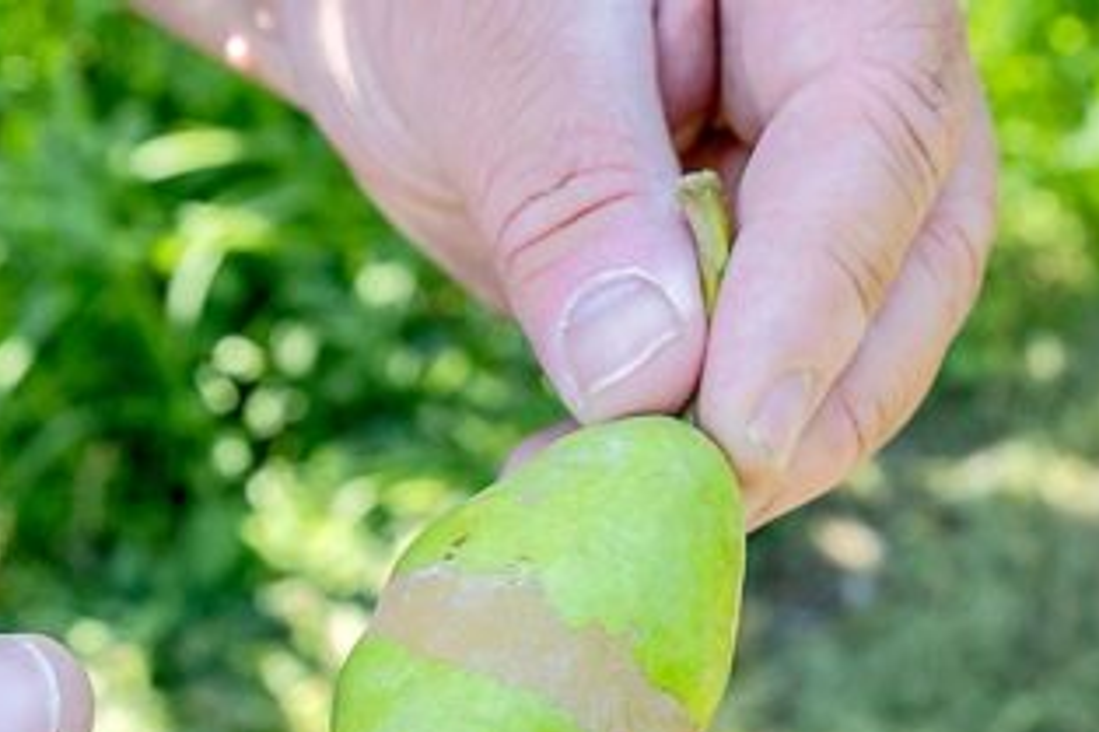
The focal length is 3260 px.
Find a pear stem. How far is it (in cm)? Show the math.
Pixel: (708, 229)
Endpoints: (701, 173), (712, 313)
Apparent span = sqrt((712 - 701)^2 + (313 - 173)^2) = 140 px
True span: about 1.8 cm
Distance = focal length * true span / apparent span = 3260 * 1.8 / 140 = 41.9 cm
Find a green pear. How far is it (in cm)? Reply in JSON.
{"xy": [544, 670], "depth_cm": 36.8}
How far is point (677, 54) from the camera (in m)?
0.44
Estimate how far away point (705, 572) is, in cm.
38.2
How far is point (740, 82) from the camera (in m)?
0.44
